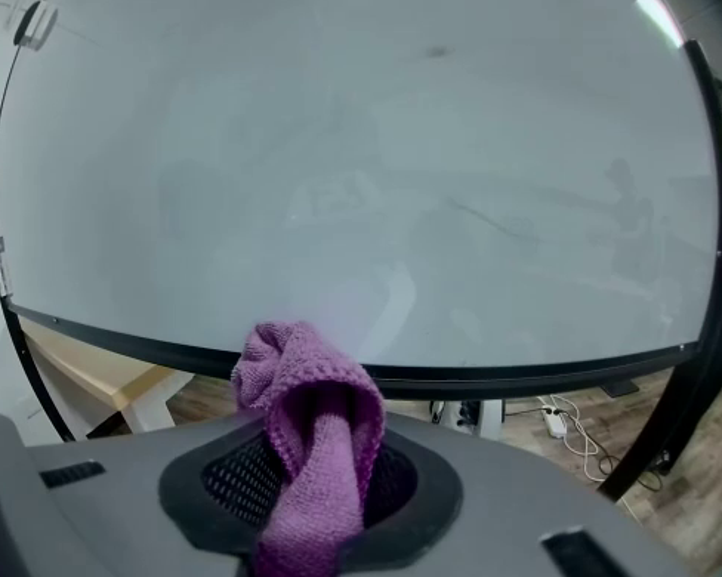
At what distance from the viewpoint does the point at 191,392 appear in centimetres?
95.1

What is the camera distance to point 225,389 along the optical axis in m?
1.012

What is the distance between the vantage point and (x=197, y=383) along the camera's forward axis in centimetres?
101.8

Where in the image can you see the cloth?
(309,431)

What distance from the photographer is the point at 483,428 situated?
67.4cm

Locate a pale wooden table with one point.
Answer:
(101, 370)

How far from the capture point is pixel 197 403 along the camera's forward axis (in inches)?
35.38

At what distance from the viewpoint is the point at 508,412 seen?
977 mm

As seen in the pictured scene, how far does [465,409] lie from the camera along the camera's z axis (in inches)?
29.50

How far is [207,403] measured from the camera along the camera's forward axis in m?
0.914
